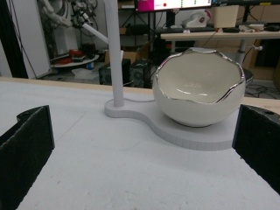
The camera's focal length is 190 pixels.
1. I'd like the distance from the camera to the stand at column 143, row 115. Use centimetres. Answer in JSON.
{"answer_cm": 34.1}
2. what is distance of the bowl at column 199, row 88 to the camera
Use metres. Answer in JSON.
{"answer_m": 0.317}
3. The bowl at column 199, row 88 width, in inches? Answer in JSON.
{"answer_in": 4.9}
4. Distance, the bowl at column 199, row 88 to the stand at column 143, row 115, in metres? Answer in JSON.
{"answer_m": 0.106}
